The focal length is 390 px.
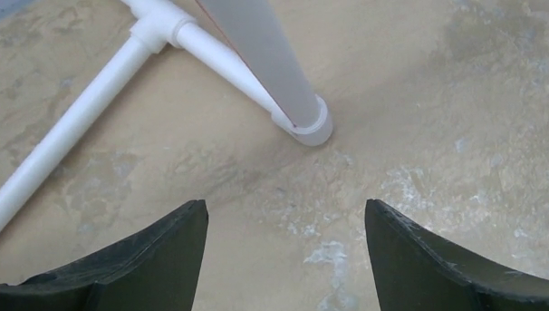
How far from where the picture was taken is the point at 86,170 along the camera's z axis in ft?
1.300

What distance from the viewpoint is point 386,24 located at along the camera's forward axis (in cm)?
34.8

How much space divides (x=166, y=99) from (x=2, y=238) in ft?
0.708

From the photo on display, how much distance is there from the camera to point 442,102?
12.40 inches

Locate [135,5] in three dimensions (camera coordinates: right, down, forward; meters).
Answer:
(-0.138, -0.149, 0.390)

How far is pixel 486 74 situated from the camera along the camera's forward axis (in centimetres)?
31.0

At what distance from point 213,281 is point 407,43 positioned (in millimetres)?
261

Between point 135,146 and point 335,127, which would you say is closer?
point 335,127

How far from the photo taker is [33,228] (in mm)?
395

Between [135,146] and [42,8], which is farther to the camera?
[42,8]

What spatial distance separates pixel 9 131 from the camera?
0.441m

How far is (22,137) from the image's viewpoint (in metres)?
0.433

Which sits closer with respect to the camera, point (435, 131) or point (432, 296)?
point (432, 296)

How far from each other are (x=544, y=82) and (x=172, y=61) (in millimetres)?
336

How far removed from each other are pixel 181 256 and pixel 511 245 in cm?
25.4

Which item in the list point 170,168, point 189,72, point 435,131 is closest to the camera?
point 435,131

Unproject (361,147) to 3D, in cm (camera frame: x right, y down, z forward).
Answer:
(7.2, -0.7, 32.4)

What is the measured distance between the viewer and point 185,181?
36.1 cm

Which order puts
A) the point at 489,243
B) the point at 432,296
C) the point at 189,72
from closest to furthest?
the point at 432,296
the point at 489,243
the point at 189,72

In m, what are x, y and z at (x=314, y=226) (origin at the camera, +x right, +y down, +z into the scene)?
(0.032, 0.057, 0.317)

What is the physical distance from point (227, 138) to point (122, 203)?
0.117m

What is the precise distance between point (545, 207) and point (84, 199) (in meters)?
0.394

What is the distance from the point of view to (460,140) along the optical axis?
0.303m
